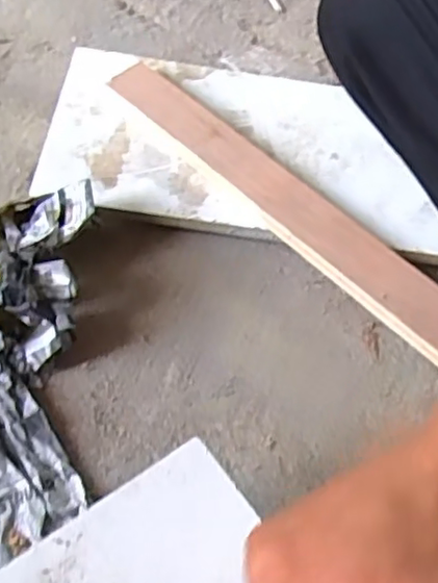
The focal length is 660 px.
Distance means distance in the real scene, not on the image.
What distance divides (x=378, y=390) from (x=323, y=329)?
0.074m

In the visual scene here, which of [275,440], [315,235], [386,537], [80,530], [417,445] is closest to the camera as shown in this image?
[386,537]

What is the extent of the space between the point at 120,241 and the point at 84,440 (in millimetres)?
198

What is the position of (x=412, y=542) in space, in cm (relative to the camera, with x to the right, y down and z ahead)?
(6.0, 7.9, 21.4)

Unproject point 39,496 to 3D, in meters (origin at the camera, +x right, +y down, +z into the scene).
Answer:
(-0.134, 0.152, 0.484)

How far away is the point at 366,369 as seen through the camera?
60.5 centimetres

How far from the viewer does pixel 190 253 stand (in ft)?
2.117

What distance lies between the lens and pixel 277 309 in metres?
0.627

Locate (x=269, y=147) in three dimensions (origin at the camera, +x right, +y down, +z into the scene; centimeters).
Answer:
(5.2, -15.0, 69.3)

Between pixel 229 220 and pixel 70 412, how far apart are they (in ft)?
0.768

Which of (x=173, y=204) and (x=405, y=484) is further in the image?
(x=173, y=204)

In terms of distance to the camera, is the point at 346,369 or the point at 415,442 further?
the point at 346,369

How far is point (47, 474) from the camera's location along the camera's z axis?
49.6 cm

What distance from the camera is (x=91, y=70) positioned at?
710 mm

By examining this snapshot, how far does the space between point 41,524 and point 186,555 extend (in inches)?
5.22

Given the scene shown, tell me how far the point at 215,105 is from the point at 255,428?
1.157ft

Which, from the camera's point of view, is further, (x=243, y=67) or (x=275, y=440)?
(x=243, y=67)

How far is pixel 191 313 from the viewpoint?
24.00 inches

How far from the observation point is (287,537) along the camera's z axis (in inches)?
8.95

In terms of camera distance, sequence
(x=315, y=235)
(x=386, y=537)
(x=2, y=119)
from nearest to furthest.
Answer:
(x=386, y=537), (x=315, y=235), (x=2, y=119)

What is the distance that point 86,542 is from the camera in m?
0.392

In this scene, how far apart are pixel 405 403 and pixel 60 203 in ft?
1.138

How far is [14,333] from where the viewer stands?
1.787 ft
